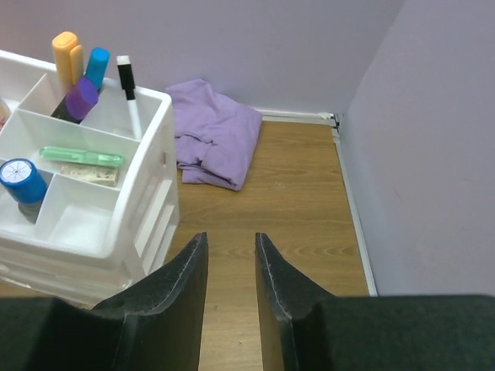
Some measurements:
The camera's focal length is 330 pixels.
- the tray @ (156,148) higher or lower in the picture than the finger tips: higher
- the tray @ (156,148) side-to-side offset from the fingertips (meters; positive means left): 0.08
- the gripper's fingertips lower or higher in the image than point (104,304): higher
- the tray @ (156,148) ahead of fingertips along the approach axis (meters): 0.17
